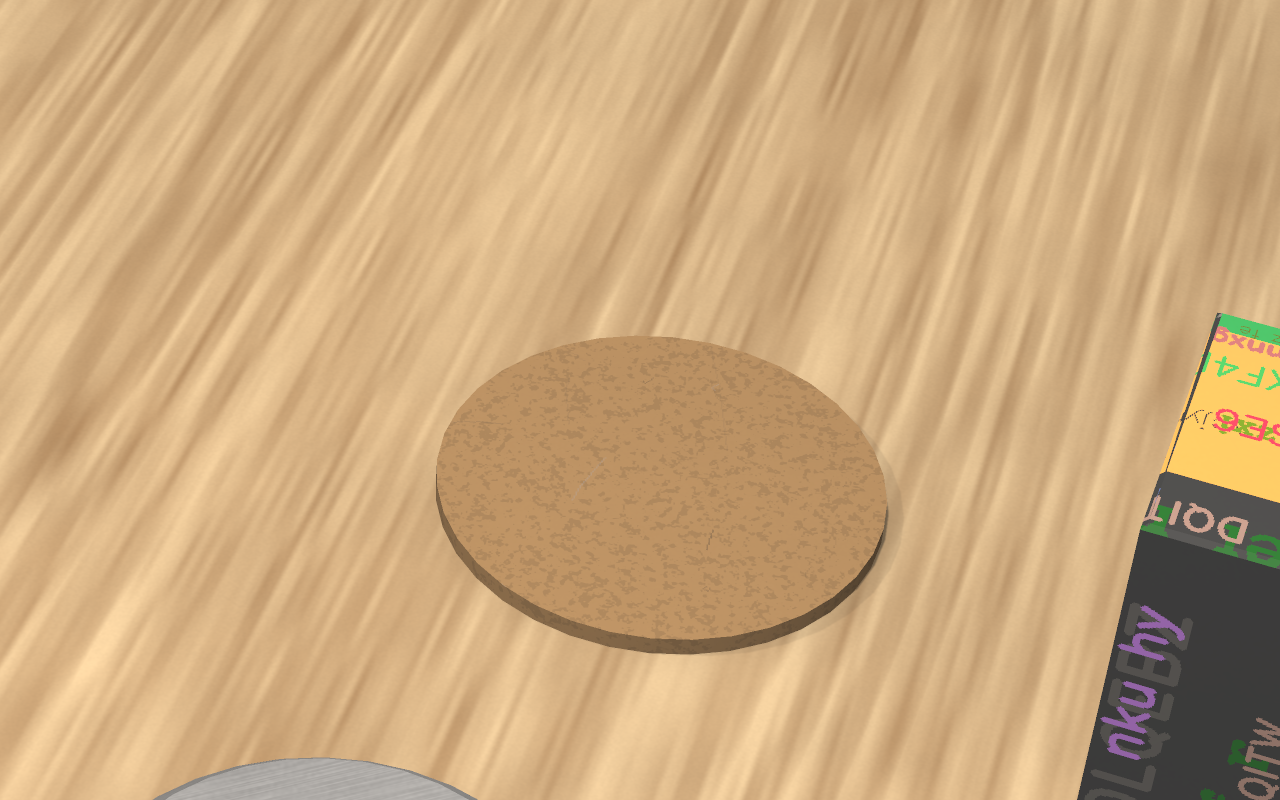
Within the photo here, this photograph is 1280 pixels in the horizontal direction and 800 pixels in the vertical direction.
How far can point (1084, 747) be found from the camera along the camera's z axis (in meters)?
0.701

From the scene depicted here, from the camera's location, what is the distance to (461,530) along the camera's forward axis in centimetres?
72.6

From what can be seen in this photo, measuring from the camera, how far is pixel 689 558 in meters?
0.726

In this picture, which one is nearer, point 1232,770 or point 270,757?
point 1232,770

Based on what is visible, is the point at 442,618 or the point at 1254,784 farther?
the point at 442,618

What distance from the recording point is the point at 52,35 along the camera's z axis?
847 mm

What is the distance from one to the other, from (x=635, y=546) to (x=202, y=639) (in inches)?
3.45

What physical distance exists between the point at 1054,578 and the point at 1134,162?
14.5 cm

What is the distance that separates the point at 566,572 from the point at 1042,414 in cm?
11.7

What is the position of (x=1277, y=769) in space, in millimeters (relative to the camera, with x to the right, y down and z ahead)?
(86, 50, 498)

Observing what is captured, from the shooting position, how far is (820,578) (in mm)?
724

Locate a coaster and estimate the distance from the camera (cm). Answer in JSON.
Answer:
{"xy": [660, 495], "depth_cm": 73.9}

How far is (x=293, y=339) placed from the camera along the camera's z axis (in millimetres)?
772

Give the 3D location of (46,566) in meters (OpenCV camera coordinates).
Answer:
(-0.115, 0.032, 0.715)

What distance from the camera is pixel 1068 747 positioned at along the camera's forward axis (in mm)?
700

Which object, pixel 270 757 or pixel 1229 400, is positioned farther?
pixel 270 757

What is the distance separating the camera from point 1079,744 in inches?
27.61

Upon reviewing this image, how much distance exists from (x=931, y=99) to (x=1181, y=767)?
373 millimetres
